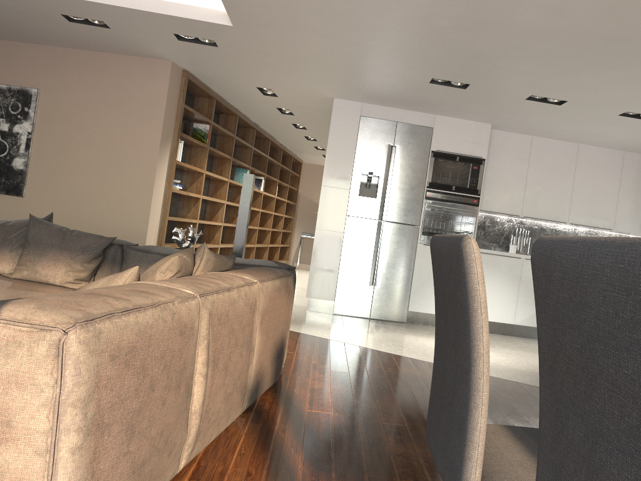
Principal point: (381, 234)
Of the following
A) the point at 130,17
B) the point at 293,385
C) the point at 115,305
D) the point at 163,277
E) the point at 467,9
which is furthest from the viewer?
the point at 130,17

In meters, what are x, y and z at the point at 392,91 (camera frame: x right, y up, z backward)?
(0.12, 1.51, -5.78)

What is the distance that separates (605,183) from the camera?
7.02 meters

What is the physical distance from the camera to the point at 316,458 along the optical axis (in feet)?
7.49

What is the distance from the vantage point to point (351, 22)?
4080mm

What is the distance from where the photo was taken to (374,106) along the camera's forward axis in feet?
21.2

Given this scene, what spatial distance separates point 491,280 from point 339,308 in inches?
72.5

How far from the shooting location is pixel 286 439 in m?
2.43

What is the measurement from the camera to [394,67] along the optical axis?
501cm

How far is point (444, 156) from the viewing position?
656 centimetres

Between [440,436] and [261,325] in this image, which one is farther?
[261,325]

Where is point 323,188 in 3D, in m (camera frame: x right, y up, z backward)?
(-0.67, 0.54, -6.41)

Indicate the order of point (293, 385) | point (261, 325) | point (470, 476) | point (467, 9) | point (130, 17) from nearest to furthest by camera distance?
point (470, 476) < point (261, 325) < point (293, 385) < point (467, 9) < point (130, 17)

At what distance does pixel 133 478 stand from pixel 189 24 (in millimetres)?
4060

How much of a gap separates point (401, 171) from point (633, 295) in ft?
19.9

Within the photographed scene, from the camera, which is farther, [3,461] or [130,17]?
[130,17]

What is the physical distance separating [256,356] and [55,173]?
14.8ft

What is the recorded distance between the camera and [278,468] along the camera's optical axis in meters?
2.13

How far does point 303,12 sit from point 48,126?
11.6ft

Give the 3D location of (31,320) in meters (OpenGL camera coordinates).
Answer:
(-0.77, -0.19, -1.21)

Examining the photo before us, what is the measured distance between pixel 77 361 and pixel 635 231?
7.04 metres

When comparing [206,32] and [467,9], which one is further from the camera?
[206,32]

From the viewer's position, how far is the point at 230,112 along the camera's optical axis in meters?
7.77
